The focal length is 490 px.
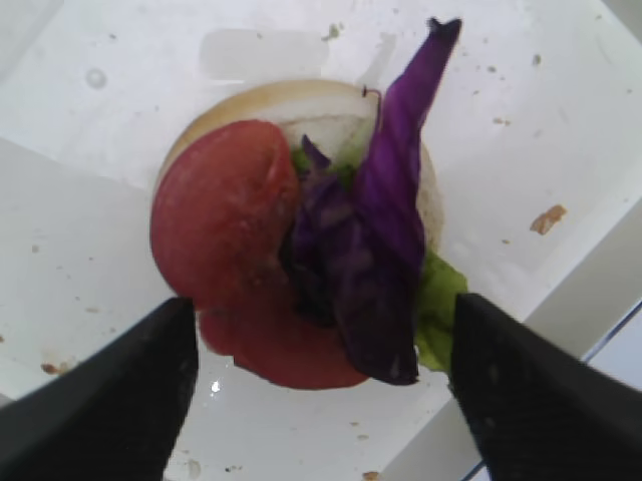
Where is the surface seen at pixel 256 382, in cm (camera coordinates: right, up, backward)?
(-2.5, -6.4, -19.0)

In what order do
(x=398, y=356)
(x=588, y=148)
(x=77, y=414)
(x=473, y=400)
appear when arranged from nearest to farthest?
(x=77, y=414) → (x=473, y=400) → (x=398, y=356) → (x=588, y=148)

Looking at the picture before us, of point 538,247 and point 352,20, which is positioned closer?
point 352,20

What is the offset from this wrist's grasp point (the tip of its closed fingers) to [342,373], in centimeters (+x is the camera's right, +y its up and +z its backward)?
(0.5, -2.1, -3.4)

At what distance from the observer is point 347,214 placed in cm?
13.3

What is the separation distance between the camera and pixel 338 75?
157mm

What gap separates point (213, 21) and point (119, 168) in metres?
0.055

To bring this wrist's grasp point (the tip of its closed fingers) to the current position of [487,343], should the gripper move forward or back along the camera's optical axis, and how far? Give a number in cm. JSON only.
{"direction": "back", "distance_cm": 2.2}

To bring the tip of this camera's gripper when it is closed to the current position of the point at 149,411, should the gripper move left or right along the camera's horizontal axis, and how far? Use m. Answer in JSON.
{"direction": "left", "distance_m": 0.033}

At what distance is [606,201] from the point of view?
18.0cm

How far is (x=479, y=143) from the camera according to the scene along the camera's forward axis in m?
0.168

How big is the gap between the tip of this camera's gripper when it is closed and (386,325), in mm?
22

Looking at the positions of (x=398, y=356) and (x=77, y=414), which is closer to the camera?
(x=77, y=414)

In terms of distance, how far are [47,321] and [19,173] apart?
0.053m

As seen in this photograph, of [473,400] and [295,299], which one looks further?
[295,299]

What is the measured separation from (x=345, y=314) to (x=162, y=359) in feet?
0.176

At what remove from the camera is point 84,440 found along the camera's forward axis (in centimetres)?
6.8

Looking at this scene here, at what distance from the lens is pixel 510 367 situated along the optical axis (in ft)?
0.293

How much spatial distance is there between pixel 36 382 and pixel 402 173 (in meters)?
0.154

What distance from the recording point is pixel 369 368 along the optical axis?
139 millimetres

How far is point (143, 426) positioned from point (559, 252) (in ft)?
0.511

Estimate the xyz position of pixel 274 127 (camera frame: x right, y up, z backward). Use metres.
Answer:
(-0.014, 0.025, -0.139)

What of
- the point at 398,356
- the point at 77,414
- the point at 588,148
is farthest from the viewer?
the point at 588,148

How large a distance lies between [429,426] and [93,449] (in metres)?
0.162

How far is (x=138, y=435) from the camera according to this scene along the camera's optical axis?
0.287 feet

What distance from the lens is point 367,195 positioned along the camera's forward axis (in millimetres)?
135

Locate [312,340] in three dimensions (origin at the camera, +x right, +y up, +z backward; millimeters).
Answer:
(-3, -38, -150)
